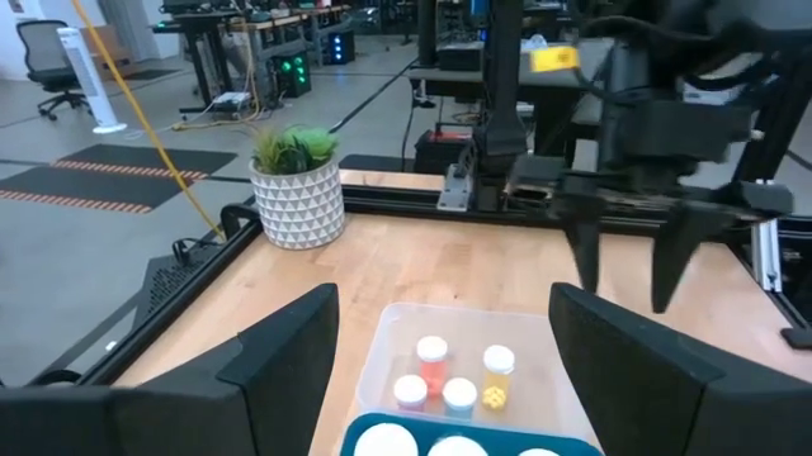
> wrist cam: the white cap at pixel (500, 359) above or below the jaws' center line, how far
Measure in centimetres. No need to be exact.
17 cm down.
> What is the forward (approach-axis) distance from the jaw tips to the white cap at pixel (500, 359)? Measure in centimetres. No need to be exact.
21 cm.
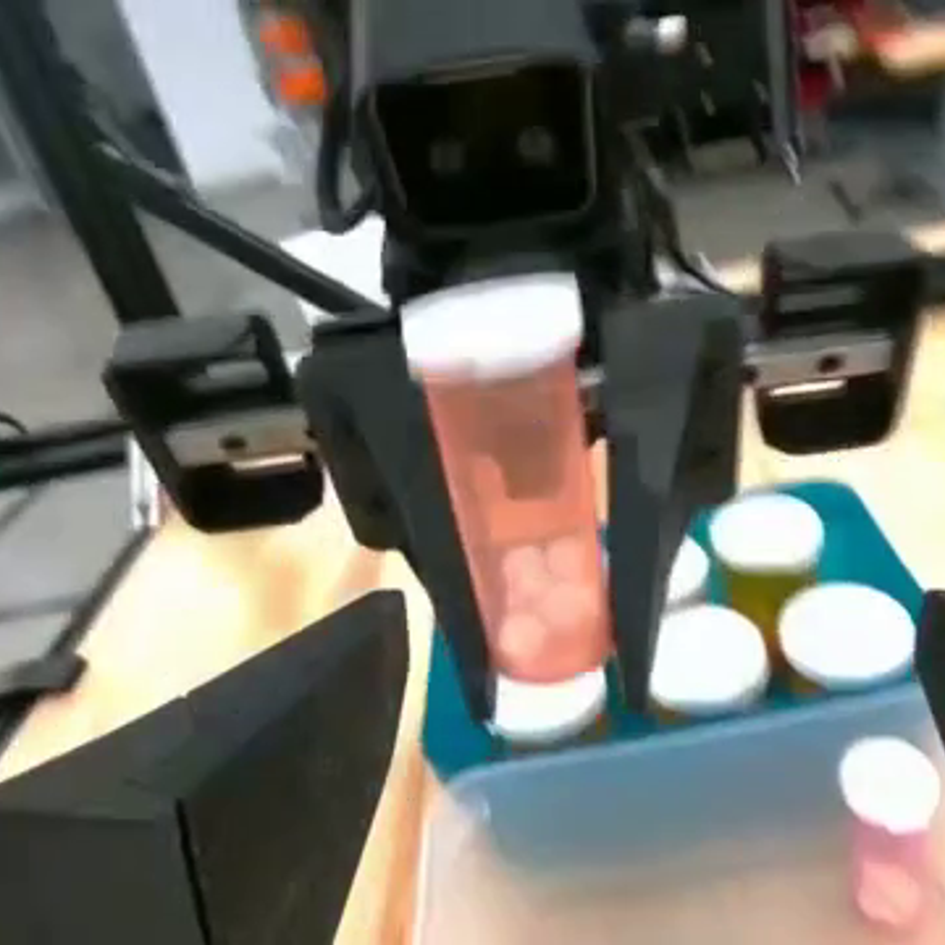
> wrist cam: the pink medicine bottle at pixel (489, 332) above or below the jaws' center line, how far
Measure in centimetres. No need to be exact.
3 cm up.
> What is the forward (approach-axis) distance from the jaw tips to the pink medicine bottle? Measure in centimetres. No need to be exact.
2 cm.
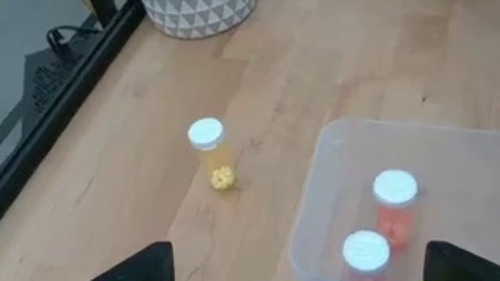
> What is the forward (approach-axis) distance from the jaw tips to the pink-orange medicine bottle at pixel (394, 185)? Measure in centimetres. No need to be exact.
19 cm.
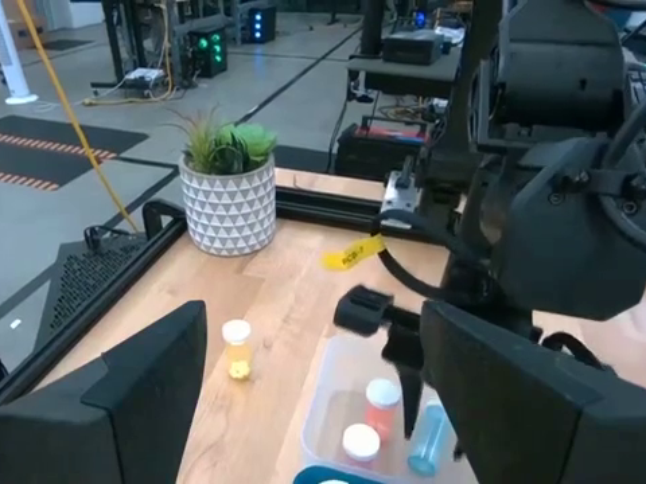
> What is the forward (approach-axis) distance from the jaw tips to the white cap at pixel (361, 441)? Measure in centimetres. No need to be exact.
15 cm.
